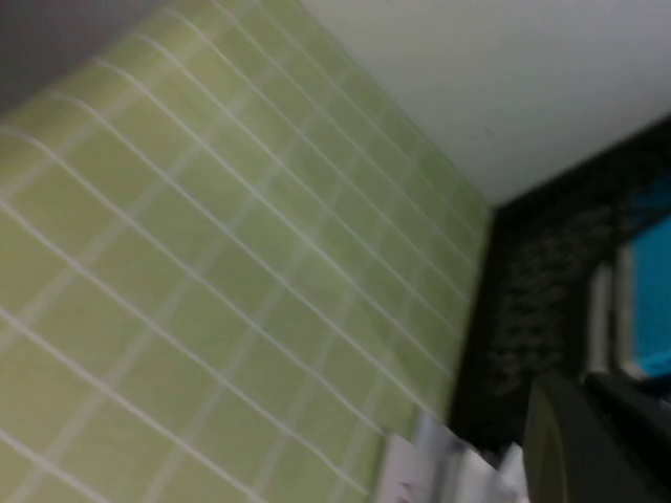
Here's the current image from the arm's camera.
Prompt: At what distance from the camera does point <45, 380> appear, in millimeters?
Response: The camera is 273 millimeters from point <45, 380>.

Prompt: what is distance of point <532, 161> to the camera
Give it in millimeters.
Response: Roughly 581 millimeters from the viewpoint.

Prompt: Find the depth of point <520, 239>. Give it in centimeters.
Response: I'd estimate 54.9 centimeters.

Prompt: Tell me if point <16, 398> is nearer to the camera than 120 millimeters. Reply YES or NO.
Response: NO

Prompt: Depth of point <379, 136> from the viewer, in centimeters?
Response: Close to 53.5 centimeters.

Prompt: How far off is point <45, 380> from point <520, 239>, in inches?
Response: Somewhere around 15.7 inches.

